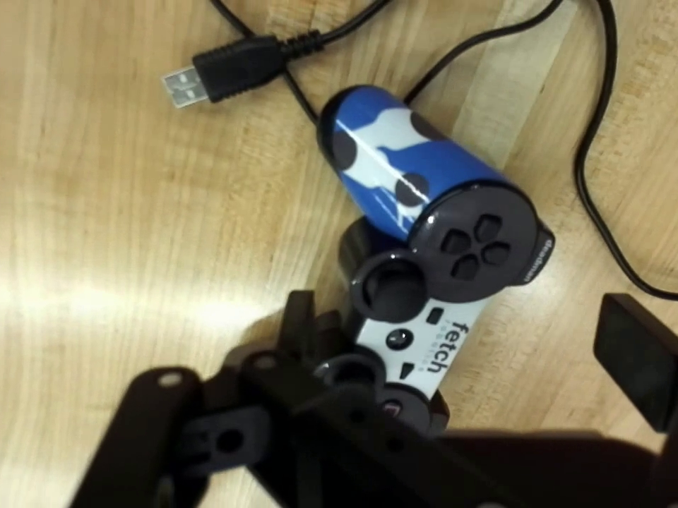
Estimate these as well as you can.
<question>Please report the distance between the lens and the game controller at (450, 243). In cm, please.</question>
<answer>16.3</answer>
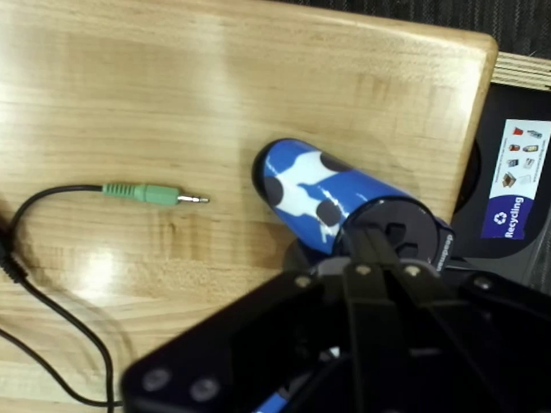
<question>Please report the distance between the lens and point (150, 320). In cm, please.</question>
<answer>24.0</answer>
